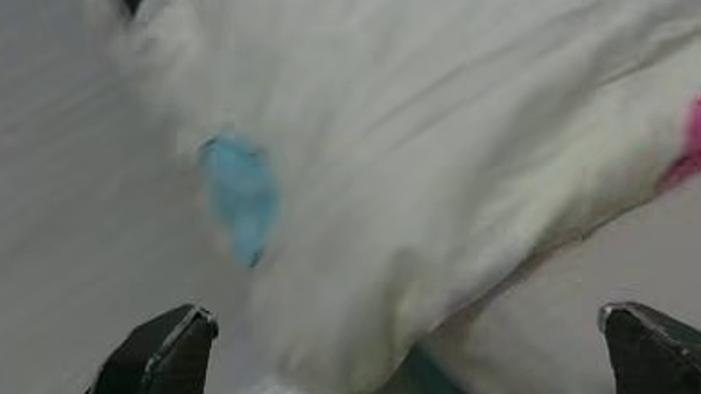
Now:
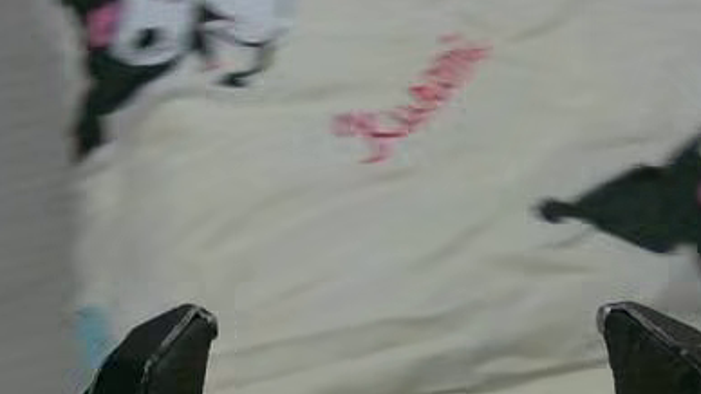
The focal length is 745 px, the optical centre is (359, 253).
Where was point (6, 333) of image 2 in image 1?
[59, 261]
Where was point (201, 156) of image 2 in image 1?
out of view
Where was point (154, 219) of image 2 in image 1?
[267, 15]
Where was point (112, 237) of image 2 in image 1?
[217, 58]
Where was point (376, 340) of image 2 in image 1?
[549, 41]
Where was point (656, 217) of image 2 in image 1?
out of view
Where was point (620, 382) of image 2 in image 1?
on the gripper
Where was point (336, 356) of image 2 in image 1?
[518, 67]
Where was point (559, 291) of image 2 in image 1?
out of view
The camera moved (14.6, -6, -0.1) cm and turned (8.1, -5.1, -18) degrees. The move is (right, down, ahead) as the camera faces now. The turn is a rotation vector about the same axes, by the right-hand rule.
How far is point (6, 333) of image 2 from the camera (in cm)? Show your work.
Same point in image 1: (59, 261)
Lens distortion: small
Corrected for the turn = (59, 261) rotated by (-8.1, 5.1, 18) degrees = (128, 283)
Shift in x = 128 − 6 = 122 px
Pixels from centre = 128 − 359 = -231 px
Depth = (focal length × move right − pixels from centre × move ahead) / shift = (745 × 14.6 − (-231) × (-0.1)) / 122 = (10877 − 23.1) / 122 = 10853.9 / 122 = 89.0 cm
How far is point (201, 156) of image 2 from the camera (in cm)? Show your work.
Same point in image 1: out of view, so can't triangulate
Estimated depth ≈ 46.1 cm
